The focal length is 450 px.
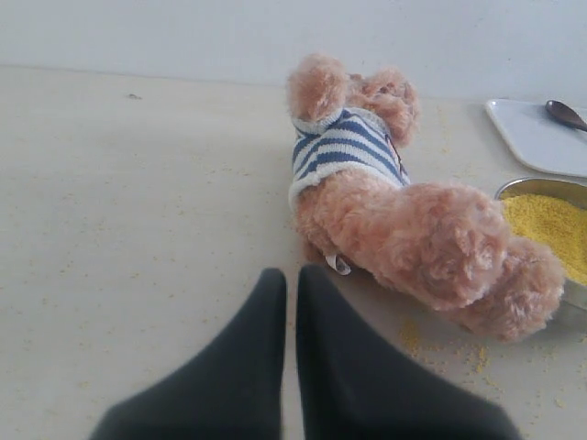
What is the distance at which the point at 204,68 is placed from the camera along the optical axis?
0.656 metres

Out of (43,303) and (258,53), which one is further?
(258,53)

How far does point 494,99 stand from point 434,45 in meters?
0.131

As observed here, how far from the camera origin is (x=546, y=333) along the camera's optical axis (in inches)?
13.30

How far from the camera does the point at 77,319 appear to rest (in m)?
0.313

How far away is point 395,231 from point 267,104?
401 mm

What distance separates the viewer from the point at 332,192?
31.9 centimetres

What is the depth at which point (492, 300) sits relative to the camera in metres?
0.258

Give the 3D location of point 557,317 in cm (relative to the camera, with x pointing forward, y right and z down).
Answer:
(34.6, 20.1, 8.9)

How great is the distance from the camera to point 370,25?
614 mm

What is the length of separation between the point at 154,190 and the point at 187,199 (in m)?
0.036

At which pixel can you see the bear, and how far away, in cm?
(404,221), 26.2 cm

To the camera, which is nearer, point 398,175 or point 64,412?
point 64,412

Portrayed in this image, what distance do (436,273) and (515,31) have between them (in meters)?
0.515

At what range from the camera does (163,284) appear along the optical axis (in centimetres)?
34.4

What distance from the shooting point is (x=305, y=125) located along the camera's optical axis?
374mm

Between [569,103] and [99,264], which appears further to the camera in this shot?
[569,103]

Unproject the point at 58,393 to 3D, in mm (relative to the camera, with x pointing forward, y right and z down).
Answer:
(270, -138, 115)
